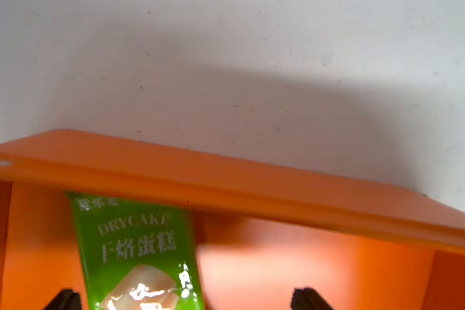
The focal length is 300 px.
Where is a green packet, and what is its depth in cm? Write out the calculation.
Position in the image: (136, 238)
Edge pixels: (85, 281), (195, 264)
Span in pixels = √((195 - 85)² + (281 - 264)²) = 111 px
Physical span ≈ 4.2 cm
Distance from the camera = focal length × physical span / span in pixels = 300 × 4.2 / 111 = 11.4 cm
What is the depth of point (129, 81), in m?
0.12
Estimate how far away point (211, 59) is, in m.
0.12
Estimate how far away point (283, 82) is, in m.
0.12
